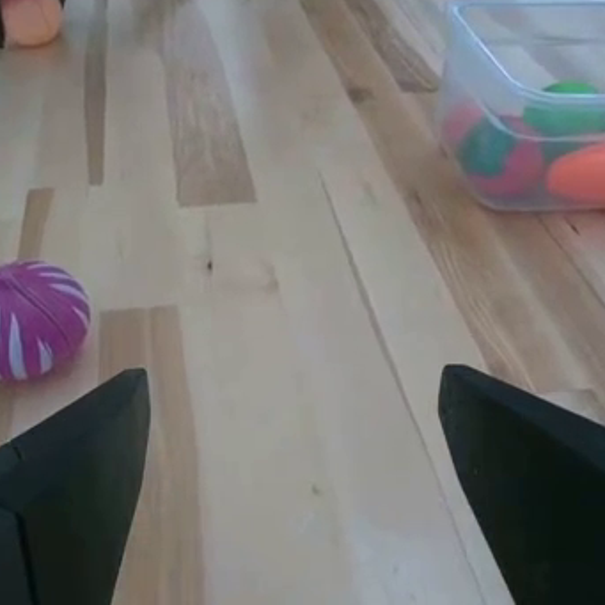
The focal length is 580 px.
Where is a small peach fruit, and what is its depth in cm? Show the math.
Pixel: (32, 9)
Edges: (2, 15), (60, 7)
Apparent span = √((60 − 2)² + (15 − 7)²) = 59 px
Real span ≈ 4.4 cm
Depth = focal length × real span / apparent span = 580 × 4.4 / 59 = 43.3 cm
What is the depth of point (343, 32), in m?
0.499
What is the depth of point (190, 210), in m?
0.335
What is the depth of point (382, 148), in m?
0.384
